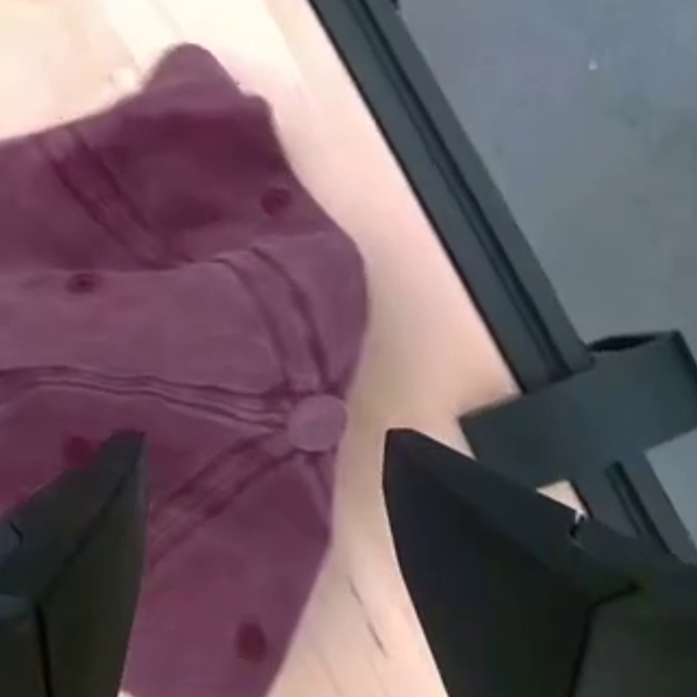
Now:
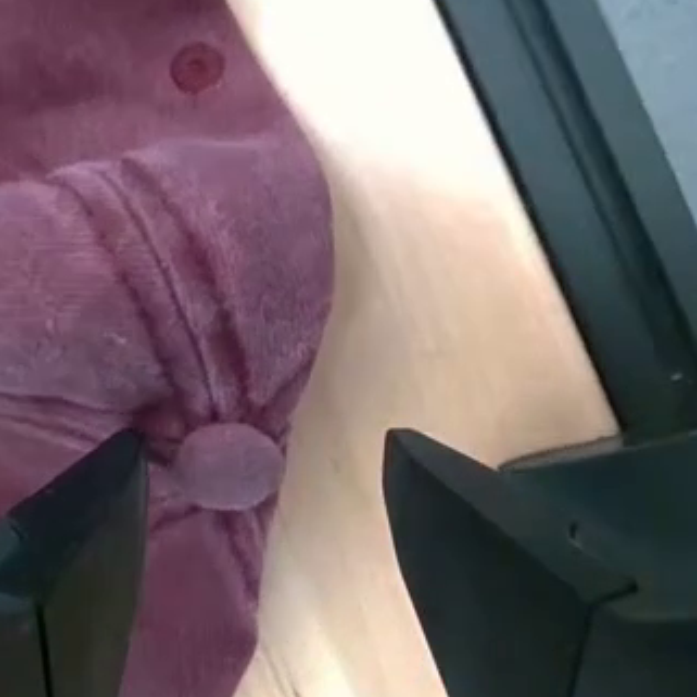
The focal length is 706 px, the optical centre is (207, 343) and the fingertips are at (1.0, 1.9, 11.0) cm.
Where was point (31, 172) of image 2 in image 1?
[186, 268]
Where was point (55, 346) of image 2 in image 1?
[225, 358]
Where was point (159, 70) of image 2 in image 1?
[254, 203]
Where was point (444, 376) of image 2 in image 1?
[420, 365]
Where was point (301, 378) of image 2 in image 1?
[354, 365]
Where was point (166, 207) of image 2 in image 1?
[280, 272]
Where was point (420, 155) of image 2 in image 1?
[396, 238]
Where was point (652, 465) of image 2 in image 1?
[537, 406]
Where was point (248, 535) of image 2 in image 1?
[327, 466]
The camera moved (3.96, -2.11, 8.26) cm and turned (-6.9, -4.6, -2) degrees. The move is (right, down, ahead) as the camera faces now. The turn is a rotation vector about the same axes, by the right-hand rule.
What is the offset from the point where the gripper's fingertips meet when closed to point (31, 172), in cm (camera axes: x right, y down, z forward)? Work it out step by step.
Match in image 1: (186, 268)
Lens distortion: small
Without the rotation = (186, 268) rotated by (6.9, 4.6, 2) degrees = (247, 181)
Disparity in x = 247 - 31 = 216 px
Pixels from centre = 247 - 207 = 40 px
Depth = (focal length × move right - pixels from centre × move ahead) / disparity = (706 × 3.96 - 40 × 8.26) / 216 = (2795.76 - 330.4) / 216 = 2465.36 / 216 = 11.4 cm
Right of the camera = (x - centre x) × depth / focal length = (31 - 207) × 11.4 / 706 = -2.8 cm
Down from the camera = (y - centre y) × depth / focal length = (172 - 343) × 11.4 / 706 = -2.8 cm
Offset = (right, down, depth) - fingertips = (-2.8, -2.8, 11.4) - (1.0, 1.9, 11.0) = (-3.8, -4.7, 0.4) cm
Would closing now pinch that exact spot? no
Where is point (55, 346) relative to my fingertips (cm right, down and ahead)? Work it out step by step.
Match in image 1: (225, 358)
Lens distortion: small
Without the rotation = (225, 358) rotated by (6.9, 4.6, 2) degrees = (283, 274)
Disparity in x = 283 - 55 = 228 px
Pixels from centre = 283 - 207 = 76 px
Depth = (focal length × move right - pixels from centre × move ahead) / disparity = (706 × 3.96 - 76 × 8.26) / 228 = (2795.76 - 627.76) / 228 = 2168 / 228 = 9.5 cm
Right of the camera = (x - centre x) × depth / focal length = (55 - 207) × 9.5 / 706 = -2.0 cm
Down from the camera = (y - centre y) × depth / focal length = (346 - 343) × 9.5 / 706 = 0.0 cm
Offset = (right, down, depth) - fingertips = (-2.0, 0.0, 9.5) - (1.0, 1.9, 11.0) = (-3.0, -1.9, -1.5) cm
Would closing now pinch that exact spot? no
